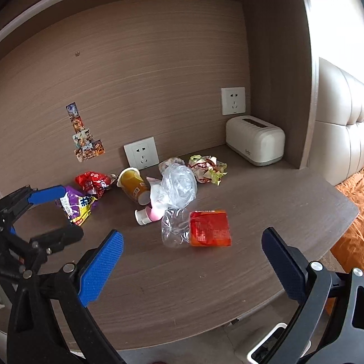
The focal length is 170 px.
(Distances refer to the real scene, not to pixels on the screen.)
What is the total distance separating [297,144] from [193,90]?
0.31 meters

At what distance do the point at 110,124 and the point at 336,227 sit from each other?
56.7 centimetres

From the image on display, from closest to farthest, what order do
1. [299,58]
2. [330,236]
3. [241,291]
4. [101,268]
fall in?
[101,268], [241,291], [330,236], [299,58]

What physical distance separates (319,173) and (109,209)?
0.73 metres

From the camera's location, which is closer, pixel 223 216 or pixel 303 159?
pixel 223 216

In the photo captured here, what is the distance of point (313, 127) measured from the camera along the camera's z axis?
32.0cm

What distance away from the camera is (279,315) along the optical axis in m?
0.55

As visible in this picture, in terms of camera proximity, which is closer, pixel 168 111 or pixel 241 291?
pixel 241 291

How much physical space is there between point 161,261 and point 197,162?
21.1 centimetres

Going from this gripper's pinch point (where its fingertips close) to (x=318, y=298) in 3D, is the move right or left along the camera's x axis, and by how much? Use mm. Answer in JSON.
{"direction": "right", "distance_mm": 44}

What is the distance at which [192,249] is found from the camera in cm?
26.2

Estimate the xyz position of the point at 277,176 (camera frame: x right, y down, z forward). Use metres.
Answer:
(0.231, -0.013, 0.373)

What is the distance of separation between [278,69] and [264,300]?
495mm

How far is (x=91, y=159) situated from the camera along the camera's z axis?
0.43 m

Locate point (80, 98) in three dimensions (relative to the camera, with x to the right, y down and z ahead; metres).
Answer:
(-0.256, -0.207, 0.338)

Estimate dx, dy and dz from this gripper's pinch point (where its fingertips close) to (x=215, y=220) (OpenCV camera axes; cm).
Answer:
(4.0, 2.0, 11.8)

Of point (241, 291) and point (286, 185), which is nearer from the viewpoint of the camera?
point (241, 291)

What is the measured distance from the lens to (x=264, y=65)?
360mm

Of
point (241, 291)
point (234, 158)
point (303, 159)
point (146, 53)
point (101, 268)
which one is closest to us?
point (101, 268)

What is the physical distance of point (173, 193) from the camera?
12.44 inches

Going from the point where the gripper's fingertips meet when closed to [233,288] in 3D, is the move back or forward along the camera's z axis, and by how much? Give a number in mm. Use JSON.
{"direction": "forward", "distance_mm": 67}

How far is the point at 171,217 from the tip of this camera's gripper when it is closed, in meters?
0.14

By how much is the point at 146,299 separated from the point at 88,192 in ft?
0.99

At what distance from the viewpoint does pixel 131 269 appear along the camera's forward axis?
0.795 ft

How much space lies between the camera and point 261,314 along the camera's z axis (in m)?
0.59

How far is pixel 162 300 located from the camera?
19.7 cm

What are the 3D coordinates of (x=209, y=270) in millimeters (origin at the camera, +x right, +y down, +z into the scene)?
(39, 130, 226)
